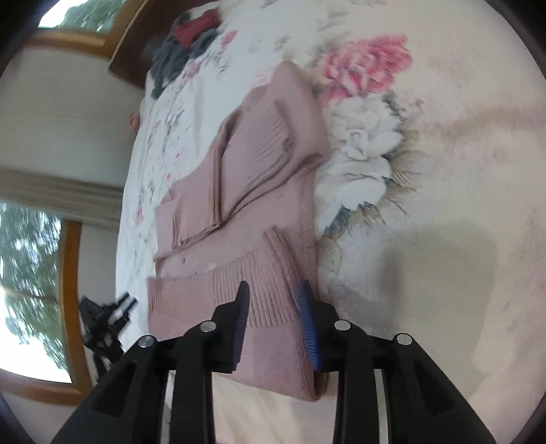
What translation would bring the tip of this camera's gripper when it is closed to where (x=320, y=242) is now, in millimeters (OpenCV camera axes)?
(37, -28, 36)

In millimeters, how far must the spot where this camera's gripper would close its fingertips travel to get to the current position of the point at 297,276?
42

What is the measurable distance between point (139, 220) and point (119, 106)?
1634 mm

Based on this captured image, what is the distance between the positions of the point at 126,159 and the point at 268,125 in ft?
5.783

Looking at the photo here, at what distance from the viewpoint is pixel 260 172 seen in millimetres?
232

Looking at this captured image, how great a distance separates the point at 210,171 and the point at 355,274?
29.4 cm

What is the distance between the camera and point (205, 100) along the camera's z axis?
0.453 metres

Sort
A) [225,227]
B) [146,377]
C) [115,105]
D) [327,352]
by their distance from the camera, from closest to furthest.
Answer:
1. [146,377]
2. [327,352]
3. [225,227]
4. [115,105]

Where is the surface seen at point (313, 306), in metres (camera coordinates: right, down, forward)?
(0.020, 0.037, 0.100)

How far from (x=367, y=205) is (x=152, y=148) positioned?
87.7 centimetres

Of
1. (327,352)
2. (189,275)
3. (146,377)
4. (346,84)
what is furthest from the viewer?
(189,275)

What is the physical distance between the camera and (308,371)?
0.135 meters

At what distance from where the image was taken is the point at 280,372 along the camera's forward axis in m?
0.153

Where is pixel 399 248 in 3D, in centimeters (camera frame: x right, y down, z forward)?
(8.3, 1.1, 12.0)

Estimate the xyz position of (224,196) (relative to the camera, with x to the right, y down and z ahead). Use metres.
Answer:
(-0.070, -0.051, 0.289)

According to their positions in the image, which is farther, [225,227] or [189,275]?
[189,275]

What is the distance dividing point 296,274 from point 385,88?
18.2 cm

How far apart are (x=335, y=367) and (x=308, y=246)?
110 mm

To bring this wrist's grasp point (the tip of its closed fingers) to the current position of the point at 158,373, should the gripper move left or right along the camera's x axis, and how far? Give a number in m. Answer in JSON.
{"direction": "left", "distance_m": 0.044}

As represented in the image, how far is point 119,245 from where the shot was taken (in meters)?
0.837

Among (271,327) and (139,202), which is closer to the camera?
(271,327)

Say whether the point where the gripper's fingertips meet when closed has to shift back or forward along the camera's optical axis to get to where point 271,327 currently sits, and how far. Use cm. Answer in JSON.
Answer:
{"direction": "forward", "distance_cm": 4.9}

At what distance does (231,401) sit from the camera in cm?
22.6

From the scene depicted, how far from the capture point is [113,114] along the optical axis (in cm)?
128.6

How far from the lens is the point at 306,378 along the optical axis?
133 millimetres

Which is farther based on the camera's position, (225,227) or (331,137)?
(225,227)

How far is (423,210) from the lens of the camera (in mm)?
111
